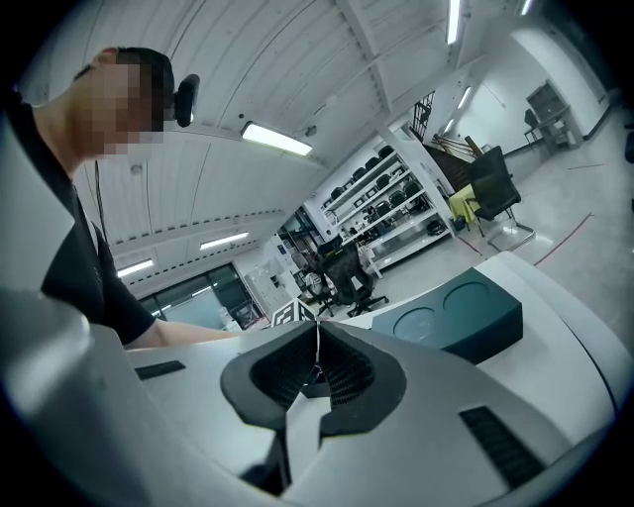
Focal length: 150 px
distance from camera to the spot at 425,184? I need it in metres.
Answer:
It's 2.44 meters away.
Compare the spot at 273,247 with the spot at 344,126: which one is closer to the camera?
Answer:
The spot at 344,126 is the nearer one.
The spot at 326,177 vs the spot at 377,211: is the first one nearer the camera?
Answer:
no
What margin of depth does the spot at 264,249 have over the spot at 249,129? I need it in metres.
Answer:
The spot at 264,249 is 3.71 meters farther back.
